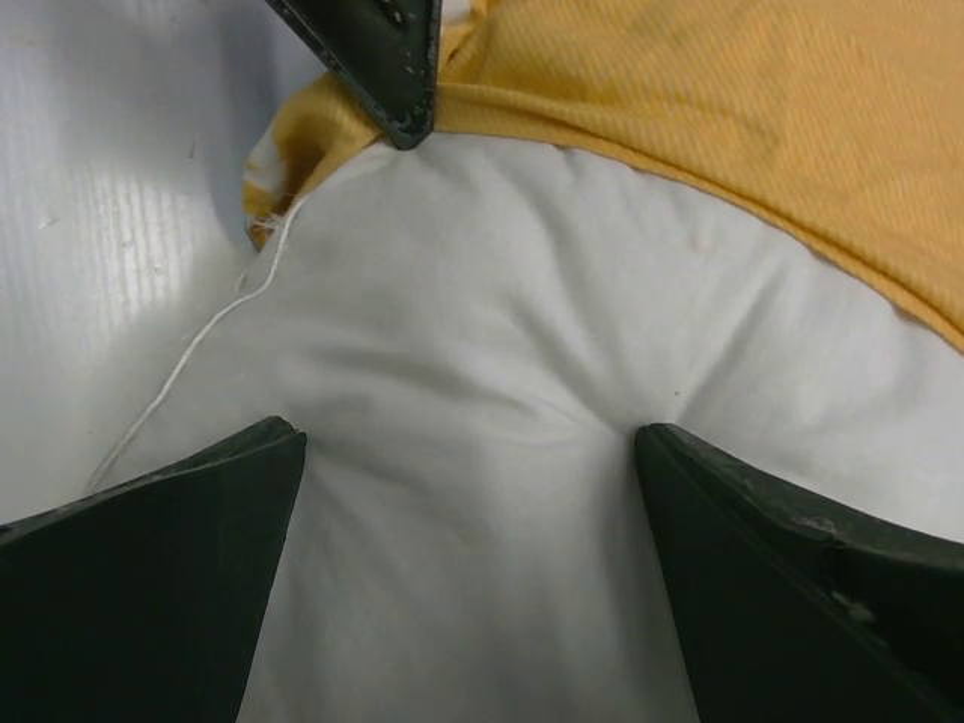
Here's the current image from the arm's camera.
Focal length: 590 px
Input: Distance of the pillow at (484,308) from the gripper fingertips, in mm?
Output: It's 33mm.
